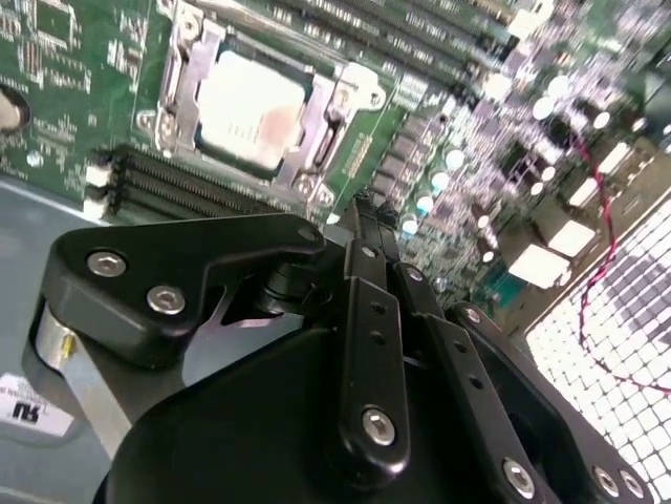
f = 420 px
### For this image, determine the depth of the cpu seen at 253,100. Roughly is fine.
7 inches.

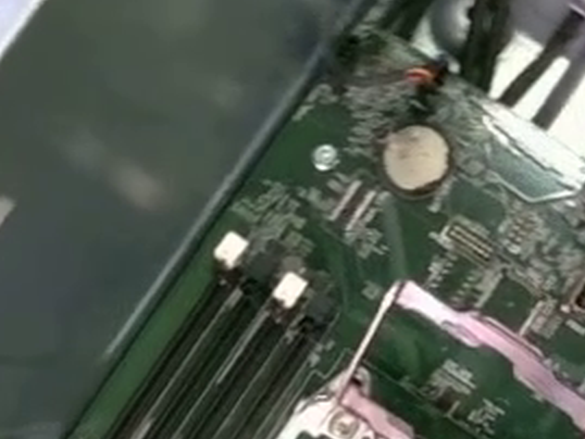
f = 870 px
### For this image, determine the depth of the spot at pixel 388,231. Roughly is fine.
10 inches.

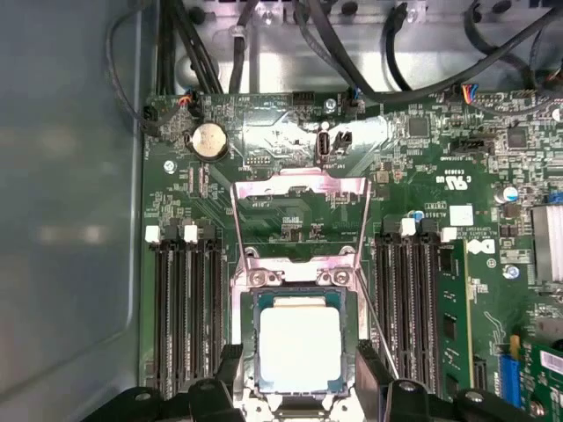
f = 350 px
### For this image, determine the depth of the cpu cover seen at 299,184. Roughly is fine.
8 inches.

